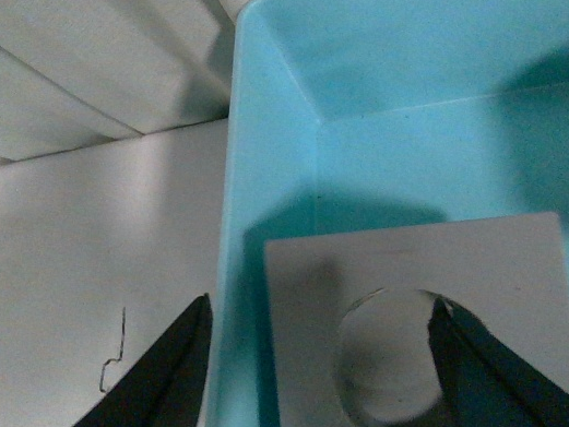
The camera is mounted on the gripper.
the round-recess cube located at x=490, y=280 lateral side: Right.
